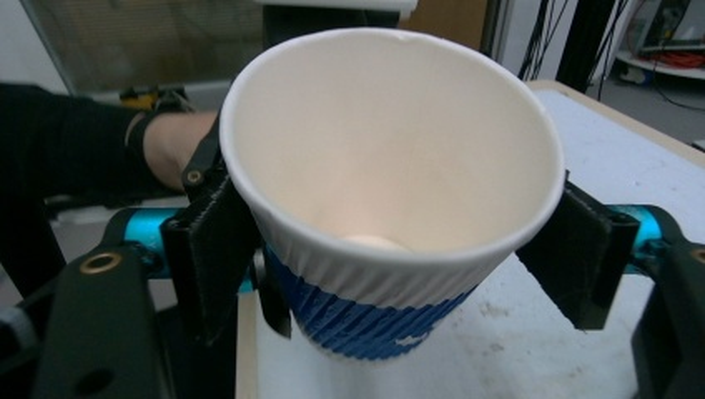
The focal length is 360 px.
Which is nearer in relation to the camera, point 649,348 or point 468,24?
point 649,348

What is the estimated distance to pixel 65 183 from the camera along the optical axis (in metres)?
0.297

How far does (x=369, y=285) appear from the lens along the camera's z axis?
0.228 feet

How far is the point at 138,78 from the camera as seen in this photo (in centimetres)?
195.6

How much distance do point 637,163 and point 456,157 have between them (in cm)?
44.2

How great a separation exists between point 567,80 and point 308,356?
151.9 cm

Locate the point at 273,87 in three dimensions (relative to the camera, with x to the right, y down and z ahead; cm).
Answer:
(-2.0, -2.8, 9.1)

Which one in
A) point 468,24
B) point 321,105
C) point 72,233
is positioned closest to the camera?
point 321,105

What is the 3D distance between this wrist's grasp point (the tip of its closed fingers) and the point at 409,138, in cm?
3.0

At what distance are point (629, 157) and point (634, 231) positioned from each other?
471 mm

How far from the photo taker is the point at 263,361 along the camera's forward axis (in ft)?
0.809

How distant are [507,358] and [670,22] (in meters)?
3.503

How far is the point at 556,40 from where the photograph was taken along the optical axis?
133.0 centimetres

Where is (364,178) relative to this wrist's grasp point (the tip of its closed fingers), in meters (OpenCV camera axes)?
(-0.004, -0.014, 0.021)

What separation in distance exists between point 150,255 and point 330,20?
0.116 metres

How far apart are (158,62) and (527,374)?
223.4cm

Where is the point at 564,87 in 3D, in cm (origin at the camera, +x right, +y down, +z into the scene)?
(37.7, -19.8, 63.7)

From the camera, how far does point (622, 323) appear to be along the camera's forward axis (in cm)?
25.8

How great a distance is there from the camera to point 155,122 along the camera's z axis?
254 millimetres

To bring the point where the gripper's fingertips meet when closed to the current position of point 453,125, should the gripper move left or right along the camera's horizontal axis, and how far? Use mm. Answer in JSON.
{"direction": "right", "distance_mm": 22}

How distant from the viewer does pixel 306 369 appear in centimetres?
24.1

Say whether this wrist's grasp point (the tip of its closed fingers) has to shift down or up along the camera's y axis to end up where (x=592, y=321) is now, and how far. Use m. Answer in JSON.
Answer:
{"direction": "down", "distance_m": 0.020}

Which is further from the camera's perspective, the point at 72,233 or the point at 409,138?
the point at 72,233

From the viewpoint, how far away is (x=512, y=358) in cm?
24.1

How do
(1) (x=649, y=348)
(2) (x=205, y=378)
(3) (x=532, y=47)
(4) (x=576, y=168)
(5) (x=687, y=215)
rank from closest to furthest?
(1) (x=649, y=348) → (2) (x=205, y=378) → (5) (x=687, y=215) → (4) (x=576, y=168) → (3) (x=532, y=47)

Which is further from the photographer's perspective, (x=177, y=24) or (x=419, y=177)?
(x=177, y=24)

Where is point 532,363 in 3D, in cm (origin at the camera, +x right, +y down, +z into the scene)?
(12.0, 10.9, 23.8)
